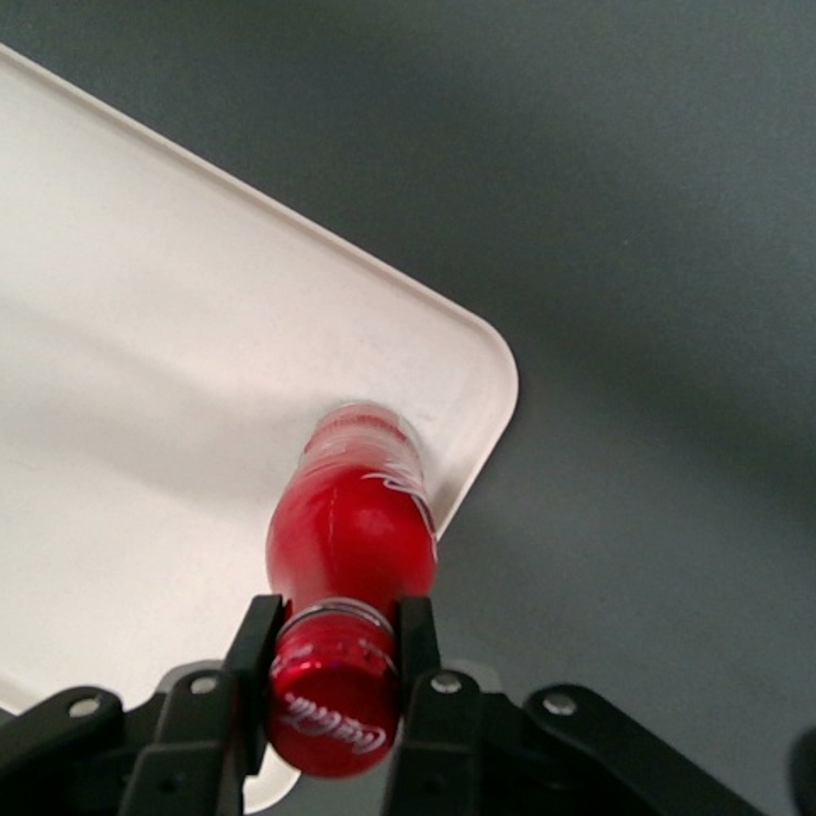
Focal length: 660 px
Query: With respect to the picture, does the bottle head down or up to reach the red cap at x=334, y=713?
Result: down
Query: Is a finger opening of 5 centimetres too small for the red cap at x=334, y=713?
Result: no
